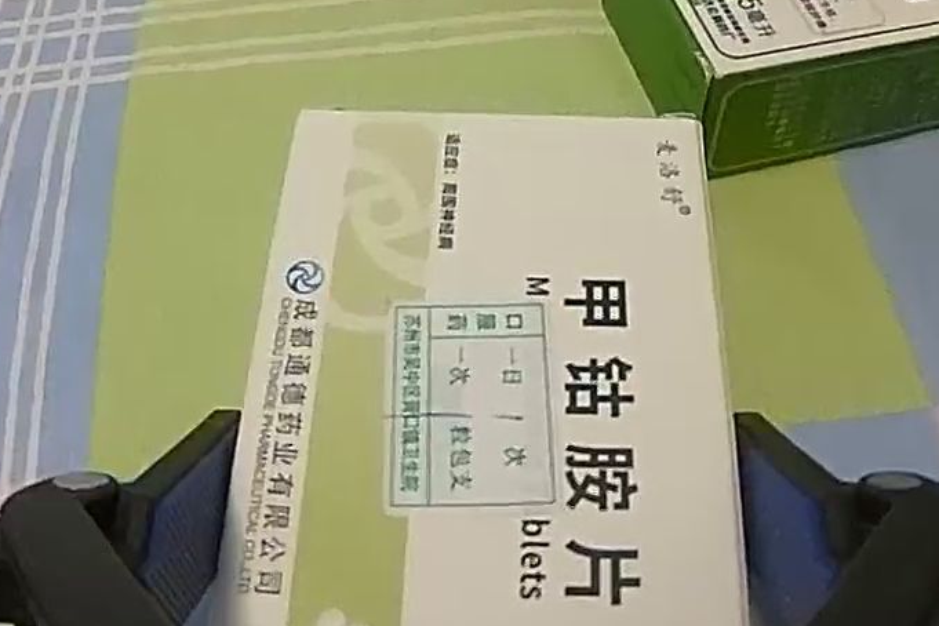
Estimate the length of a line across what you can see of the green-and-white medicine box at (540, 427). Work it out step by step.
Actual size ≈ 6.8 cm
Edges: (241, 423), (730, 431)
Apparent size = √((730 - 241)² + (431 - 423)²) = 489 px
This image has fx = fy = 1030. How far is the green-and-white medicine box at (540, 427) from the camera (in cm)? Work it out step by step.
Distance from the camera = focal length · actual size / apparent size = 1030 · 6.8 / 489 = 14.3 cm
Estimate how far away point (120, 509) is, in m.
0.103
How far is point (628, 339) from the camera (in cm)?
14.7
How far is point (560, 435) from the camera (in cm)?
13.7
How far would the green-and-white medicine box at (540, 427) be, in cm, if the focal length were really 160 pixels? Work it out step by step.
Distance from the camera = focal length · actual size / apparent size = 160 · 6.8 / 489 = 2.2 cm
